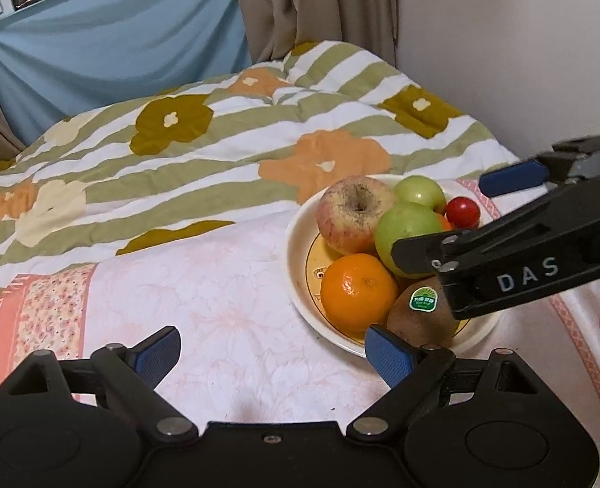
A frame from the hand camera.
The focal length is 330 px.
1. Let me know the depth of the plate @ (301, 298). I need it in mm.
Roughly 250 mm.
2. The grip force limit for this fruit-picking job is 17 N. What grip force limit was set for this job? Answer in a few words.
17 N
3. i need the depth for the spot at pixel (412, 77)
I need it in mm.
Estimated at 1242 mm.
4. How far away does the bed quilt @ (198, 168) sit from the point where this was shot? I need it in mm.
Maybe 722 mm.
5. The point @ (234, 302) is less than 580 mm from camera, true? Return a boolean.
True
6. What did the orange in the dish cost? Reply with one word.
Unknown
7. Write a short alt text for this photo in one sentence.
A robot gripper reaches toward a dish of mixed fruit on a bed with a floral striped quilt.
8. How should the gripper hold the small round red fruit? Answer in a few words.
Very gently, to avoid crushing it.
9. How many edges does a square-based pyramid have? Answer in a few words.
Eight edges
